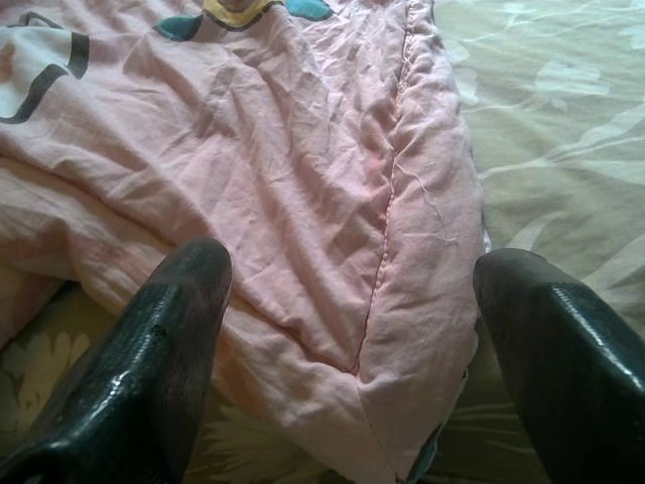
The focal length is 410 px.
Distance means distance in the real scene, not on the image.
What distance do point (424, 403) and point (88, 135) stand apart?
7.98 inches

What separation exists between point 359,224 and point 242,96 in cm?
10.9

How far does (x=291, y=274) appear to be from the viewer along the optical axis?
18.8 cm

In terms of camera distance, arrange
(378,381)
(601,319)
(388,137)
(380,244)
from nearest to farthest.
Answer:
(601,319), (378,381), (380,244), (388,137)

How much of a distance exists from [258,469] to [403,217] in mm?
160

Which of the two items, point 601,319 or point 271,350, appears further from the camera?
point 271,350

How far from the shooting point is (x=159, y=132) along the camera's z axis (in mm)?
215

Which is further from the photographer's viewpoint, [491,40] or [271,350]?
[491,40]

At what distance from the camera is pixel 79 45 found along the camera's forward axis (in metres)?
0.256

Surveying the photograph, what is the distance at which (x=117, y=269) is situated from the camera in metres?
0.182

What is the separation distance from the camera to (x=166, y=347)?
0.202 ft

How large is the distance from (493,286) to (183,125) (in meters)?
0.190

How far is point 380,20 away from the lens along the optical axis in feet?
0.864

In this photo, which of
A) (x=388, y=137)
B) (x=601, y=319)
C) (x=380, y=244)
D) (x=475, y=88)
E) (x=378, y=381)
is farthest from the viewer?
(x=475, y=88)

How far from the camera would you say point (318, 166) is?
21.0 centimetres

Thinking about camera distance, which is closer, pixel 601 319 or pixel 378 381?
pixel 601 319

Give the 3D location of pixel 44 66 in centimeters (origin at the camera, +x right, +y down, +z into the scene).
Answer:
(-15.5, -9.9, 22.3)

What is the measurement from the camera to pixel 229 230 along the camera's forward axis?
0.628ft

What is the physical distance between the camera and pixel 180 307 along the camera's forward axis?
0.225 ft

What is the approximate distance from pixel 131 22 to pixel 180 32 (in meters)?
0.063

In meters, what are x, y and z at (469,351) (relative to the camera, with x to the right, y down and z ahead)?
(0.065, 0.048, 0.176)

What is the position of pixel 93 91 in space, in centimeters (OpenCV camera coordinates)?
(-12.9, -8.6, 22.5)

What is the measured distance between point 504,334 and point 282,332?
109 millimetres
